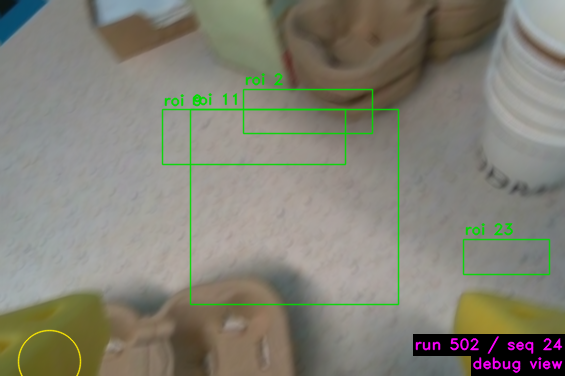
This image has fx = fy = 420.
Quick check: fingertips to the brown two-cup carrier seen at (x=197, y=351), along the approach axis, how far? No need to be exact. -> Approx. 0.16m.
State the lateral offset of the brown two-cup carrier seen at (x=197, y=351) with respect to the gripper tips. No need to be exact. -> For the brown two-cup carrier seen at (x=197, y=351): 0.06m left.
